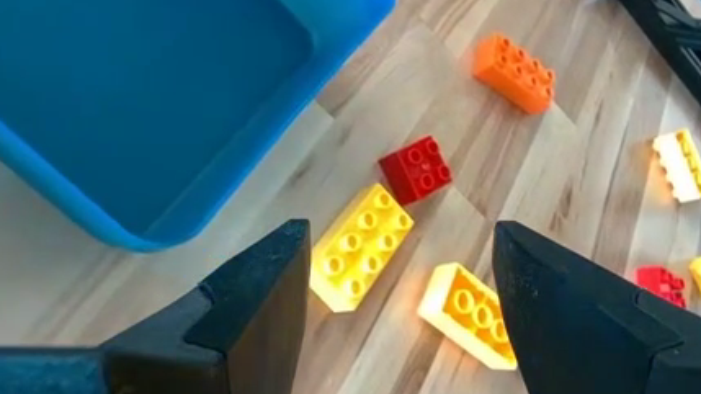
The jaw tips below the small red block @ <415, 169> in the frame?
Yes.
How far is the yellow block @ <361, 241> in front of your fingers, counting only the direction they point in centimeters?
The yellow block @ <361, 241> is 14.8 cm ahead.
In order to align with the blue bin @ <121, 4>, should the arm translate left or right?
Easy: left.
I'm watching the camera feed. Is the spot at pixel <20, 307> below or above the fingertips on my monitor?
In the camera image, the spot at pixel <20, 307> is below the fingertips.
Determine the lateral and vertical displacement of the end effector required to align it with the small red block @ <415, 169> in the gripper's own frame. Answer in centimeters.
Move the gripper 2.0 cm to the right and 5.9 cm down.
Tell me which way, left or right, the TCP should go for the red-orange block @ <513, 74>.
I'm going with right.
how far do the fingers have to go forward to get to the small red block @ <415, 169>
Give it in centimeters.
The small red block @ <415, 169>: 19.5 cm.
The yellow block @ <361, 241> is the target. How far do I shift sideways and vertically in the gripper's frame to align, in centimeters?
To center the yellow block @ <361, 241> on the tool axis, the gripper moves 1.1 cm to the left and 8.1 cm down.
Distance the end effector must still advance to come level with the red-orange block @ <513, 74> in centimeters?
That'd be 28.8 cm.
